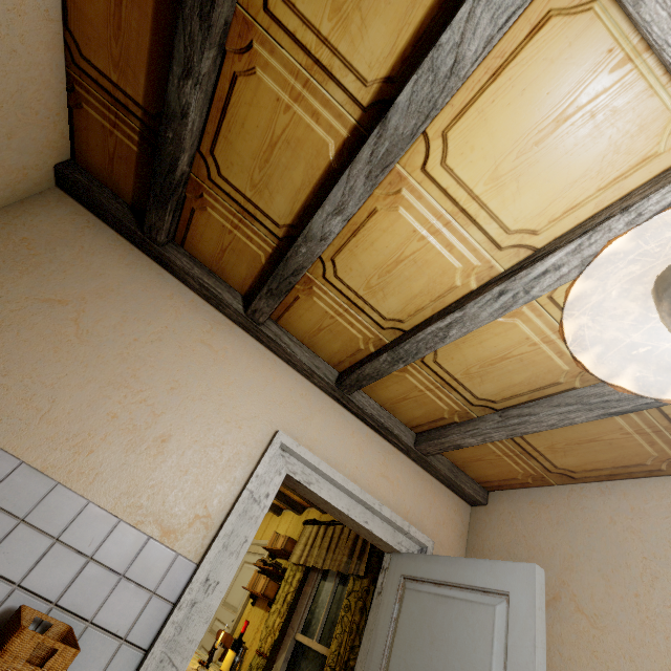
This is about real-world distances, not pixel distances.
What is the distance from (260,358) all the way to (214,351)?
0.34m

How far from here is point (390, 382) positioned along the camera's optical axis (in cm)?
248

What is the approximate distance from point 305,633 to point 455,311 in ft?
13.4

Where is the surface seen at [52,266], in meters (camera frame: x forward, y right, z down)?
(2.03, -1.71, -0.42)

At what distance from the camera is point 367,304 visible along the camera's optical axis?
206 centimetres

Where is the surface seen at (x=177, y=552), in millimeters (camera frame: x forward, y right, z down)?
(1777, -836, 1147)

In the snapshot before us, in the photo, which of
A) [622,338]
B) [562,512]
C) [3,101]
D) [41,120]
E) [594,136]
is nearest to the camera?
[622,338]

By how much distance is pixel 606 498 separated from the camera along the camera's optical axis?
2.23 meters

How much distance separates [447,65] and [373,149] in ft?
1.16

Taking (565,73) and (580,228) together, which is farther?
(580,228)

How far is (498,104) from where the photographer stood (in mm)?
1190

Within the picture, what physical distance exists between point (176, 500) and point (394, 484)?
161 cm

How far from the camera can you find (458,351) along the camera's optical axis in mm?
2029

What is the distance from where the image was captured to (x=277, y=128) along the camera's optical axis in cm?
155

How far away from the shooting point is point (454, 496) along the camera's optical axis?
2.97 metres

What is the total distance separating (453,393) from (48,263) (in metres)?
2.69

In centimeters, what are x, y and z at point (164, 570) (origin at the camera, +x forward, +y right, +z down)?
(172, -88, 120)

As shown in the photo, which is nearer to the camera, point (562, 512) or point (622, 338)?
point (622, 338)

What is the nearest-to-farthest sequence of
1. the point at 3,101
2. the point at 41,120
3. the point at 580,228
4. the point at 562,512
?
the point at 580,228, the point at 3,101, the point at 41,120, the point at 562,512

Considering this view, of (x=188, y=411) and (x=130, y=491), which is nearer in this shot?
(x=130, y=491)

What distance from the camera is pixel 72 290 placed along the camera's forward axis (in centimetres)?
204

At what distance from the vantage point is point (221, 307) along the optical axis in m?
2.46

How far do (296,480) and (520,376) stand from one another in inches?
62.3
